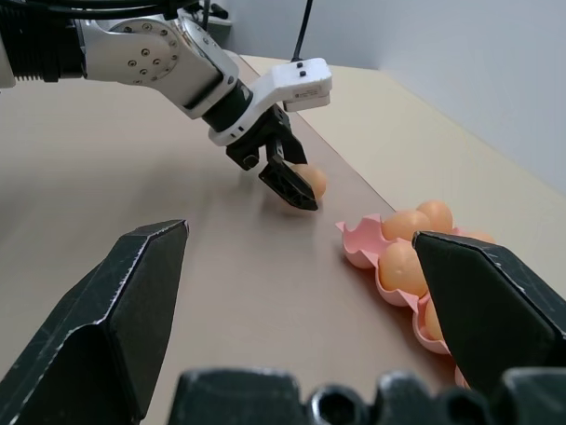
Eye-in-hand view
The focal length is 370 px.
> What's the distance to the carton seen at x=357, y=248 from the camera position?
0.333 m
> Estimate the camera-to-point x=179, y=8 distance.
0.239 m
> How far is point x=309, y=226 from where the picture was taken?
0.365 m
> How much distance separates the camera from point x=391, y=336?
0.284 m
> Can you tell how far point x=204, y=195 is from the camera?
0.357 m
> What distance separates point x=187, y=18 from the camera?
0.268 m
